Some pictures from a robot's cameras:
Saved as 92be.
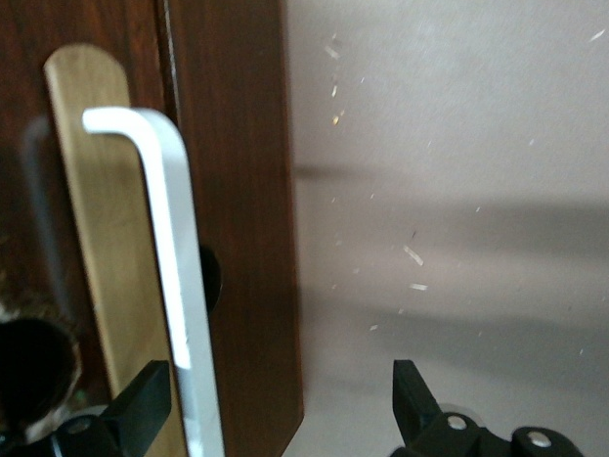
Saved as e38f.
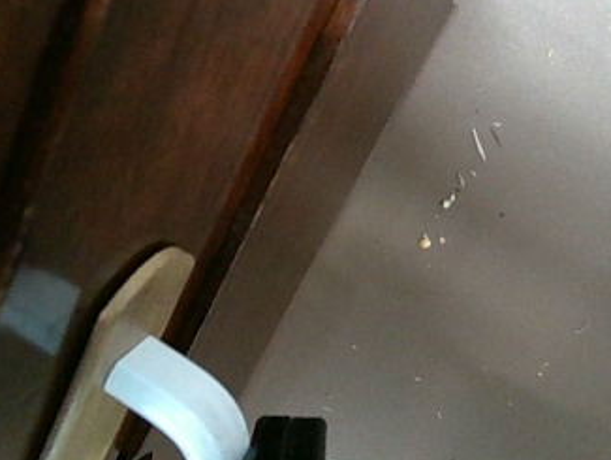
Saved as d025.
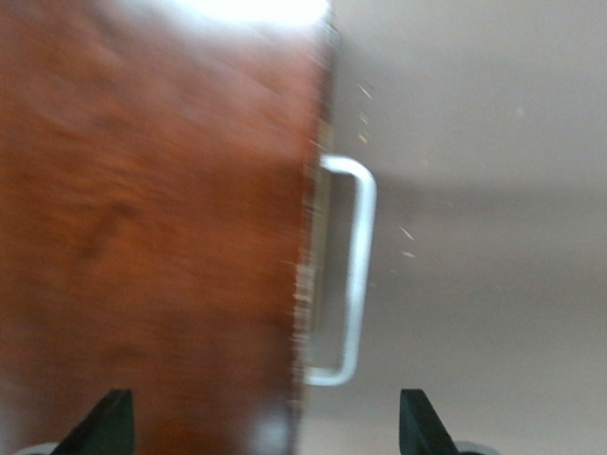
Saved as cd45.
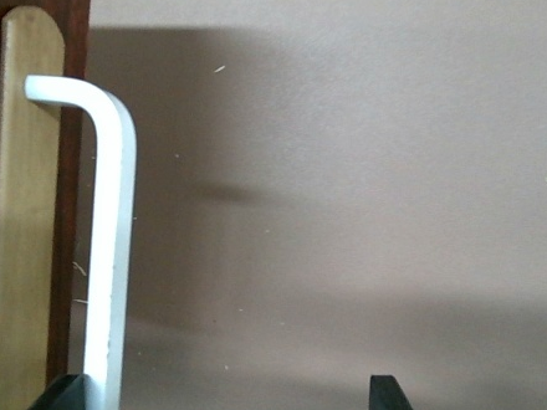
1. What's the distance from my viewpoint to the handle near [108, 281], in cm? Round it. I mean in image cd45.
14 cm
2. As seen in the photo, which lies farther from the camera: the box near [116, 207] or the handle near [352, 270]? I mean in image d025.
The handle
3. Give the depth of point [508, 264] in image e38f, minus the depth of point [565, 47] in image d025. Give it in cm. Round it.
-13 cm
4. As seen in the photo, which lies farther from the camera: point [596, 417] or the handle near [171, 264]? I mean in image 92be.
Point [596, 417]
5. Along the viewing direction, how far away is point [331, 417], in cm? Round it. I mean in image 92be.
32 cm
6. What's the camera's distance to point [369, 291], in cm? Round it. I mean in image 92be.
27 cm
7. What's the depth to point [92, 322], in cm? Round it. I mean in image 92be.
14 cm
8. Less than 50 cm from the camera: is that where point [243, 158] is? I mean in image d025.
Yes
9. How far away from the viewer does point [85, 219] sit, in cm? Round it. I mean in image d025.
24 cm
